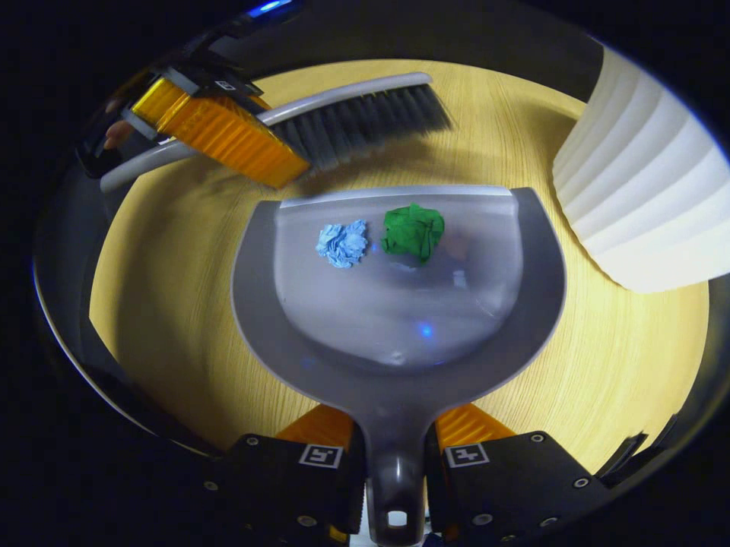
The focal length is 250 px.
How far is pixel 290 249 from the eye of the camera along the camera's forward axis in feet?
0.60

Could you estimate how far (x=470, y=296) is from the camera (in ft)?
0.48

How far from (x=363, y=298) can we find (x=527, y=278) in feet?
0.37

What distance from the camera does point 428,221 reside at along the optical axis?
15.8 centimetres

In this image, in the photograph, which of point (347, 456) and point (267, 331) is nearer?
point (347, 456)

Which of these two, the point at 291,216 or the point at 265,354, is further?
the point at 291,216

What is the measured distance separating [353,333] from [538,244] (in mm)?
142

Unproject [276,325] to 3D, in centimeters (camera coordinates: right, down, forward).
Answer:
(-5.9, 3.8, 14.9)

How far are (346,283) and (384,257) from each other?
33 millimetres

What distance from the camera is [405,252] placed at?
0.16 meters

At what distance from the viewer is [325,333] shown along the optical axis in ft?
0.52

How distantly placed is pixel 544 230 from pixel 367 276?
0.13 metres

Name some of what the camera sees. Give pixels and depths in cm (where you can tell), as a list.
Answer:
- broom (354, 114)
- dustpan (400, 327): 15.2 cm
- bin (651, 197)
- blue wad (342, 243)

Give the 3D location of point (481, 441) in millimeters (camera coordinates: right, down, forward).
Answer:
(42, 72, 62)

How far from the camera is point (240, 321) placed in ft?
0.41

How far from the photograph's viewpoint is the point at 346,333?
0.514 ft

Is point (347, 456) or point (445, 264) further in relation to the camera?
point (445, 264)

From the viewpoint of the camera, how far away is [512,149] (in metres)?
0.18
